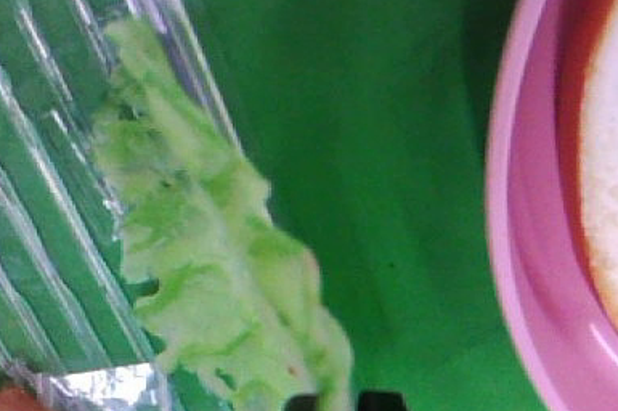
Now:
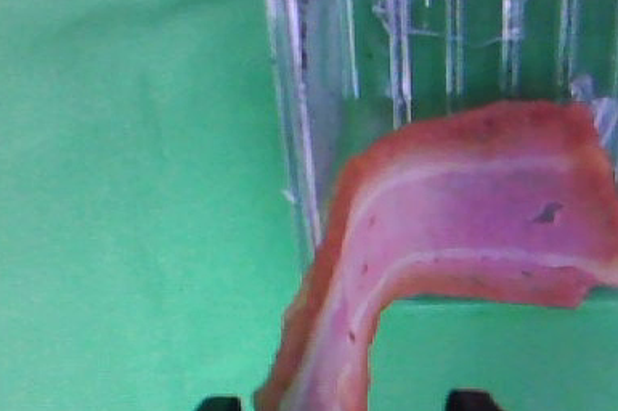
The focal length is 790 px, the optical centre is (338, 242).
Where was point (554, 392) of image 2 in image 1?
out of view
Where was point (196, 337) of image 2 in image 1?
out of view
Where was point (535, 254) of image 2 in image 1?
out of view
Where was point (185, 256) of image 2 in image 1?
out of view
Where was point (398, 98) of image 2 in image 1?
out of view
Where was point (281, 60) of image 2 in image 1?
out of view
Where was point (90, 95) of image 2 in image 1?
out of view
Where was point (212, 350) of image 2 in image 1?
out of view
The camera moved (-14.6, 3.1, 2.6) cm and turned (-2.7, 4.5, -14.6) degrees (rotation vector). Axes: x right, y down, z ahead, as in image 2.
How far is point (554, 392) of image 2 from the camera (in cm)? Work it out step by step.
Same point in image 1: out of view, so can't triangulate
Depth ≈ 20.3 cm
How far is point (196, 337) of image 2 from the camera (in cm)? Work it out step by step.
Same point in image 1: out of view, so can't triangulate
Depth ≈ 20.4 cm
